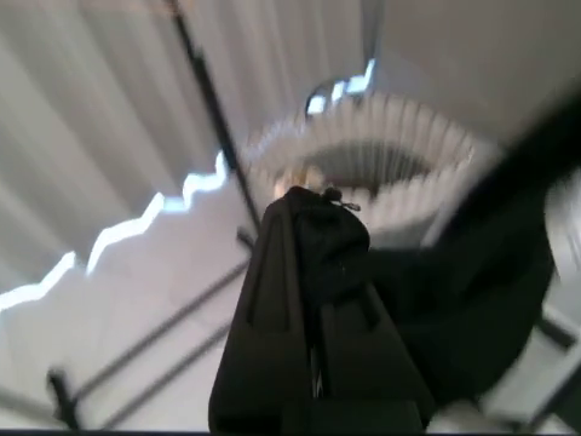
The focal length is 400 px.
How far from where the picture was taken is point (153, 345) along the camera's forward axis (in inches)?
45.03

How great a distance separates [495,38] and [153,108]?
1.147m

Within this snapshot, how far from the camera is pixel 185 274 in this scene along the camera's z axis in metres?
1.299

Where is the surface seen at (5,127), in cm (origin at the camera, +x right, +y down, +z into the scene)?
(-80.8, -25.6, 104.8)

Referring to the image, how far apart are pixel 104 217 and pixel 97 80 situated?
1.633ft

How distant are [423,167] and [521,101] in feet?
1.909

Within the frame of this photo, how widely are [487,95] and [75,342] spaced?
1.621 metres

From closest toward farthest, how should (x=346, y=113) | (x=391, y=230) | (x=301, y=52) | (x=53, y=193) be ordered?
(x=391, y=230) < (x=346, y=113) < (x=53, y=193) < (x=301, y=52)

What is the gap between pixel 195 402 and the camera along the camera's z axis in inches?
40.24

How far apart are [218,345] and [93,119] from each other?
0.803 m

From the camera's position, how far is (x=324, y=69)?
1.683 metres

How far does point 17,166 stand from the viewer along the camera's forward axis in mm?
1116

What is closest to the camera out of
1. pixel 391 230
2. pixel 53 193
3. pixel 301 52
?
pixel 391 230

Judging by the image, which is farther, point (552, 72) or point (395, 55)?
point (395, 55)

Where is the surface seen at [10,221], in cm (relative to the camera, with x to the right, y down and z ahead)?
(-89.5, 1.0, 118.3)

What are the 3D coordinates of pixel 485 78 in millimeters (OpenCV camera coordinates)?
(675, -484, 1398)

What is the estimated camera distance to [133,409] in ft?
3.369

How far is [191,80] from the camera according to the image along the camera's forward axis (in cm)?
132.0

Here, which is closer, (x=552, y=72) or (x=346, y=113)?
(x=346, y=113)

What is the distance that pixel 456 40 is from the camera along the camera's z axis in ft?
4.636

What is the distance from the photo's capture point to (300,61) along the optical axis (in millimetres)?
1576

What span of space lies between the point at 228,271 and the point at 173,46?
29.45 inches
